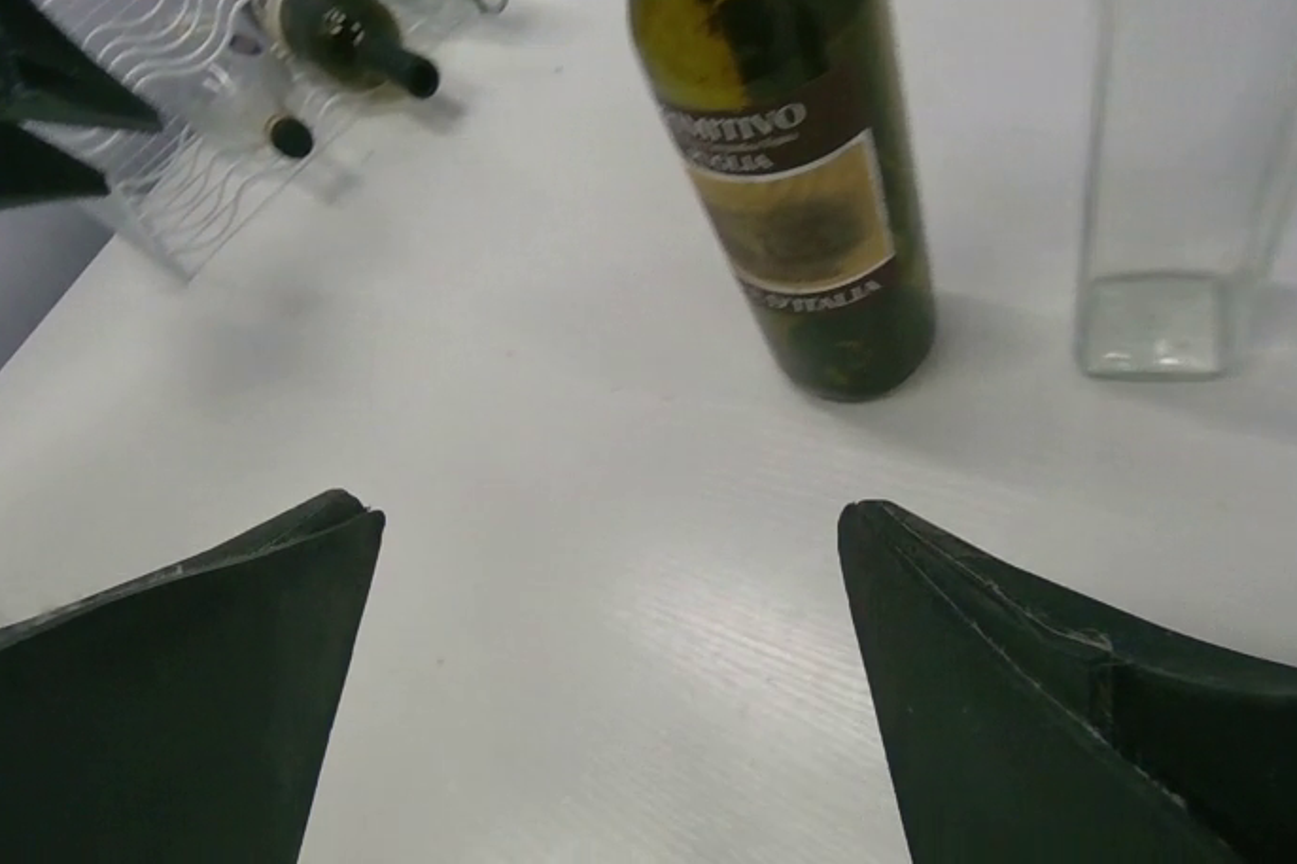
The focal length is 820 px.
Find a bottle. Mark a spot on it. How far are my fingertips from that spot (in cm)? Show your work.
Where the fingertips would meet: at (605, 507), depth ≈ 14.9 cm
Bottle: at (762, 31), depth ≈ 21.2 cm
Ahead = object depth − fingertip depth = 21.2 − 14.9 = 6.3 cm
Right of the fingertips ≈ 4.0 cm
Down from the fingertips ≈ -11.7 cm
Total distance = √(ahead² + right² + down²) = √(6.3² + 4.0² + (-11.7)²) = 13.9 cm
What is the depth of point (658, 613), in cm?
34.5
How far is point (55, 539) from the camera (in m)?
0.542
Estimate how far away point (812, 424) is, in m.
0.360
